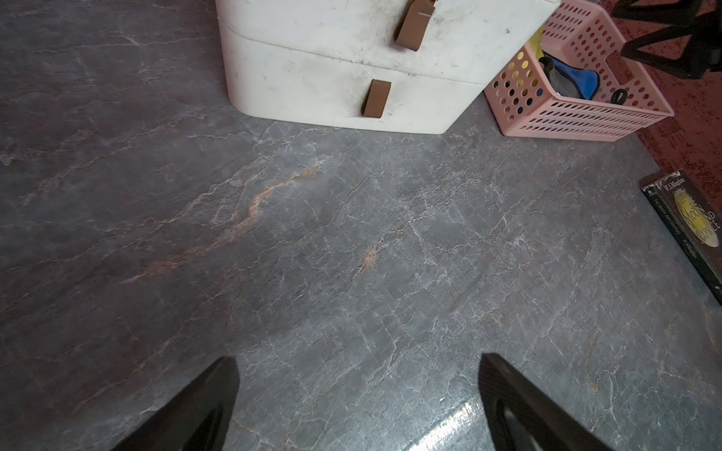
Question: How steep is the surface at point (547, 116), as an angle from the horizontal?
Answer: 85 deg

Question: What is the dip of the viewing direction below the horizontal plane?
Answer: 60 deg

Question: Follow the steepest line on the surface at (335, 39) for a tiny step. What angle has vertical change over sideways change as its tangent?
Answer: 89 deg

